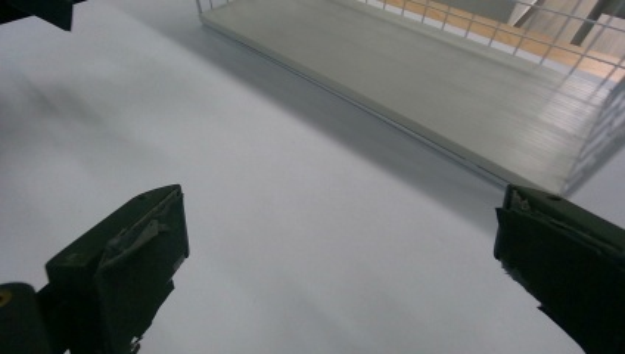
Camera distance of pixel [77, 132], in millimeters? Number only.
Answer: 266
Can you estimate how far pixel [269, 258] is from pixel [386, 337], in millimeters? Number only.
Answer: 79
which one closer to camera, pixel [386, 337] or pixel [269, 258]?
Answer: pixel [386, 337]
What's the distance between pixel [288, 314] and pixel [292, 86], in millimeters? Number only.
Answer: 208
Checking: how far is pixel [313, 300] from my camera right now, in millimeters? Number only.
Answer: 180
